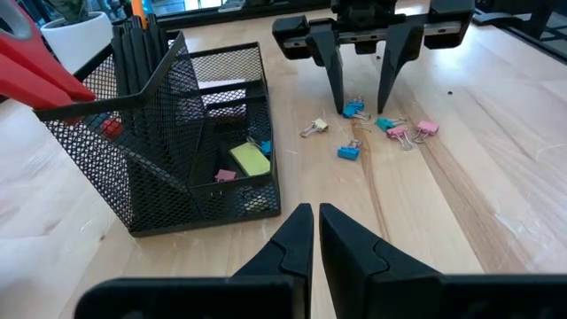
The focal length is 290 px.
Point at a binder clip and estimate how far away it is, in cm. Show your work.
Position in the image: (320, 127)
Endpoints: (302, 131), (326, 123)
Size in the image = √((326 - 302)² + (131 - 123)²) = 25 px
Physical size ≈ 2.3 cm
Depth = focal length × physical size / size in the image = 290 × 2.3 / 25 = 26.7 cm
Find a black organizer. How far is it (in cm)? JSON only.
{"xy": [151, 164], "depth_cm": 16.6}
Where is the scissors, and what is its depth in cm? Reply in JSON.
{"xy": [38, 83], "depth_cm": 12.7}
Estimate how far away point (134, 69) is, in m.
0.203
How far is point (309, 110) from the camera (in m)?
0.289
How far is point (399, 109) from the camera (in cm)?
26.9
